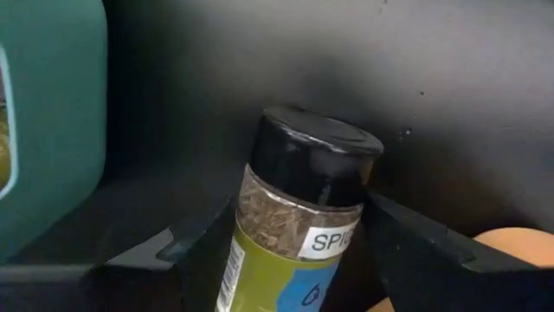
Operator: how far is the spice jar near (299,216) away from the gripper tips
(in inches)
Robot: Around 1.0 inches.
